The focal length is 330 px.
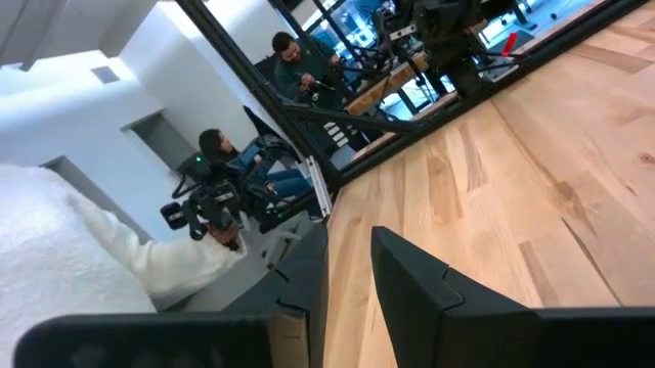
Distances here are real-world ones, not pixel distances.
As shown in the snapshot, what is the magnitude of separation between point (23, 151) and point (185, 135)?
1883mm

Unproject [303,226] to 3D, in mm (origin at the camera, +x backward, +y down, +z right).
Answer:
(-3357, 439, -225)

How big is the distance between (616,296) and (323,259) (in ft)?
0.84

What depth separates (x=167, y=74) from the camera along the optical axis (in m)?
4.47

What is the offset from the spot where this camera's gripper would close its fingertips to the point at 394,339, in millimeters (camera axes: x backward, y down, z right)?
(23, 22, 7)

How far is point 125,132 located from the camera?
4112mm

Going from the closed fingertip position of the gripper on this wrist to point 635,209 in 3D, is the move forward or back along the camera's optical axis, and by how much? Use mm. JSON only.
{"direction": "forward", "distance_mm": 160}

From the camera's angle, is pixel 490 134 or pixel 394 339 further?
pixel 490 134

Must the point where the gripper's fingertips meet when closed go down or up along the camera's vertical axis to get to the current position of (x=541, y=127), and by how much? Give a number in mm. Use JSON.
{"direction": "up", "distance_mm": 93}

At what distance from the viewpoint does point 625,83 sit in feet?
1.32

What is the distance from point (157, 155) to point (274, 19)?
2.37 meters

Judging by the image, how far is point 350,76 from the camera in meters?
2.11

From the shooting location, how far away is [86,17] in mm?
3692

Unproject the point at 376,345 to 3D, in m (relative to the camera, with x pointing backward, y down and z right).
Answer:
(-0.338, 0.165, 0.051)

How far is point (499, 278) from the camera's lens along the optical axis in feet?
0.99

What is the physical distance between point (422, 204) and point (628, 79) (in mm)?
294

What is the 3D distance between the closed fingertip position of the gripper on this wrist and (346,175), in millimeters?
702

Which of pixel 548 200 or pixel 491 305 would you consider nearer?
pixel 491 305

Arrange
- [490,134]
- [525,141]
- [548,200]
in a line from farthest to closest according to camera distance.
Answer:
[490,134]
[525,141]
[548,200]

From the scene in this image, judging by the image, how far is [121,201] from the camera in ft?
11.88

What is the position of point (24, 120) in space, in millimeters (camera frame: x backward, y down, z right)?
(-3316, -626, -3026)

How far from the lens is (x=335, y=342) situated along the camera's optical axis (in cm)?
38.2

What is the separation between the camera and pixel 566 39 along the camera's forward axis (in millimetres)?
582

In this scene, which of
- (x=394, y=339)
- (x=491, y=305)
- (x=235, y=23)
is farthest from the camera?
(x=235, y=23)

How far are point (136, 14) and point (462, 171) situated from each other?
494.2 cm

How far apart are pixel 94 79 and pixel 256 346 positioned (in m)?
5.15

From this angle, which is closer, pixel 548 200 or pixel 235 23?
pixel 548 200
